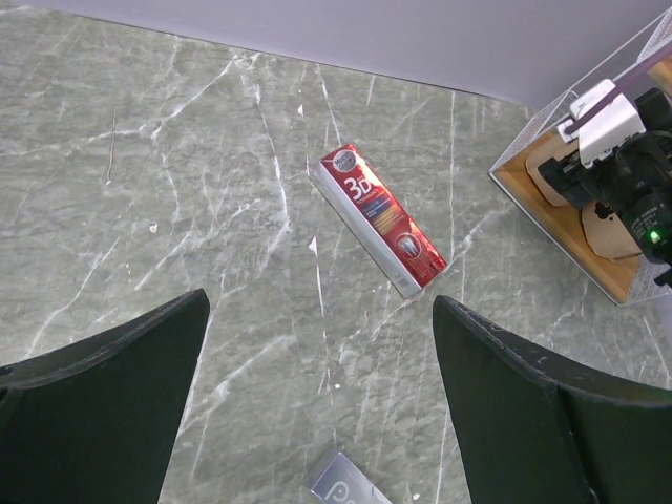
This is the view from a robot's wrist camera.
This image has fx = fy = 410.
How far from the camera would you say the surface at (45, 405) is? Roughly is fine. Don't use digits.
Seven centimetres
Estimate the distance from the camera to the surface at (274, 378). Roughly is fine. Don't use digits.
Forty-two centimetres
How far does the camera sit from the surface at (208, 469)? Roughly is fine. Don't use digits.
Thirty-seven centimetres
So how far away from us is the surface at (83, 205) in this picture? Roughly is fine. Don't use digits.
Forty-one centimetres
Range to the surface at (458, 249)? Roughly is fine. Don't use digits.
Fifty-seven centimetres
